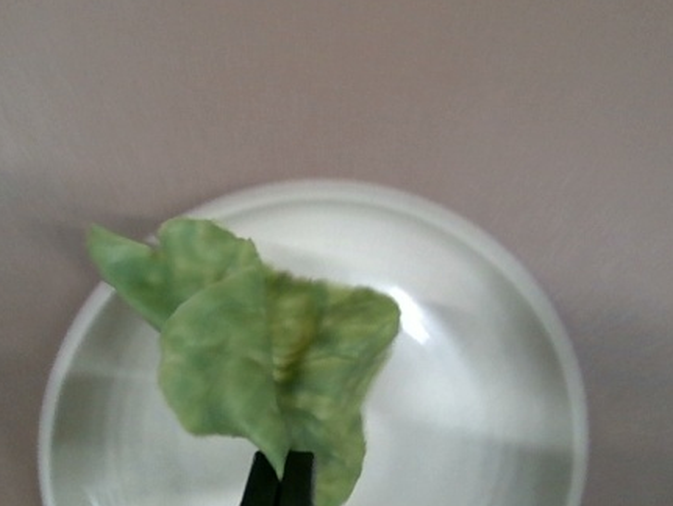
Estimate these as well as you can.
Operator: depth from camera for pixel 550,141
Give it in centimetres. Return JSON.
Robot: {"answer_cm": 25.5}
Operator: Could you tell me how far apart the lettuce at 270,358 and pixel 121,461 really are (centimetres)? Return JSON.
Robot: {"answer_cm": 8.4}
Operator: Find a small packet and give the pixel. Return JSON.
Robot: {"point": null}
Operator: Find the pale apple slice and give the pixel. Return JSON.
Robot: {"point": null}
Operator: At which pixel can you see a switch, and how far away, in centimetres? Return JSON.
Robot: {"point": null, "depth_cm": null}
Operator: Estimate the real-world distance between pixel 395,470 and pixel 506,136. Give it in centimetres. Return JSON.
Robot: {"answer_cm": 14.4}
